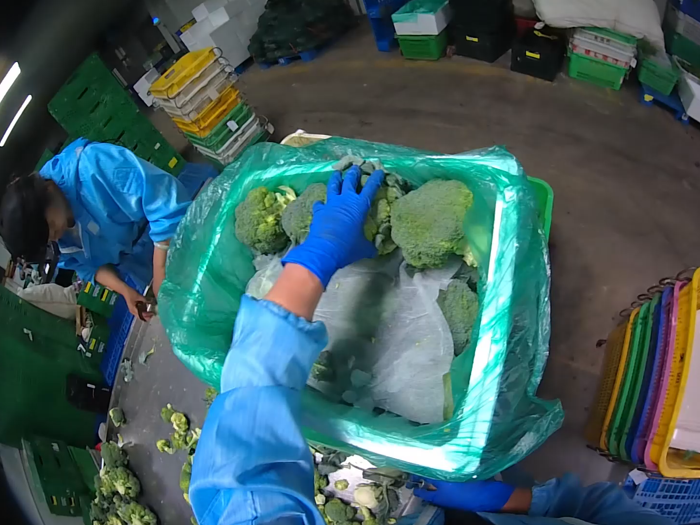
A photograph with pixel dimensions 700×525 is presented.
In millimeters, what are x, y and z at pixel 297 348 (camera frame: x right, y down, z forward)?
(-54, 83, 283)

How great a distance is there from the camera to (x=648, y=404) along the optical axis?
441 mm

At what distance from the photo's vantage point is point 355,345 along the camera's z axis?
0.464 meters

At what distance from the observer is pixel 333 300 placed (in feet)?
1.682

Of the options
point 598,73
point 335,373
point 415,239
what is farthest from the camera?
point 598,73

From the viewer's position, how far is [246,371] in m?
0.269

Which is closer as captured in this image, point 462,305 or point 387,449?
point 387,449

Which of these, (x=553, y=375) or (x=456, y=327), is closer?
(x=456, y=327)

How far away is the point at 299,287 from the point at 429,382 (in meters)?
0.210

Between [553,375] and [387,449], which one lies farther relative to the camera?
[553,375]

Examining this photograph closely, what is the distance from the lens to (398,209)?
0.407 meters

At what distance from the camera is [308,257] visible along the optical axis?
0.341m

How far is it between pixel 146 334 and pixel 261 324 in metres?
0.921

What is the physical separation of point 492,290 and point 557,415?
0.579ft

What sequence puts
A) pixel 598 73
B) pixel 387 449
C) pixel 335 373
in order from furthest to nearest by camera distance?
pixel 598 73, pixel 335 373, pixel 387 449

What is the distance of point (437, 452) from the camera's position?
0.248 meters

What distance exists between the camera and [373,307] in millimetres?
476

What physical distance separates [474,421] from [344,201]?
1.015 feet

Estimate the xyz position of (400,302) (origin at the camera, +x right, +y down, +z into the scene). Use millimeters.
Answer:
(81, 65, 476)

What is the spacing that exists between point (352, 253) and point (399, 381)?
0.192 metres

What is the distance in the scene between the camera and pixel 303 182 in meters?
0.573

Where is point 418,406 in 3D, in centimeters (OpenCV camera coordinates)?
(9.0, 20.3, 37.7)

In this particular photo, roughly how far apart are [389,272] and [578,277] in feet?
4.036
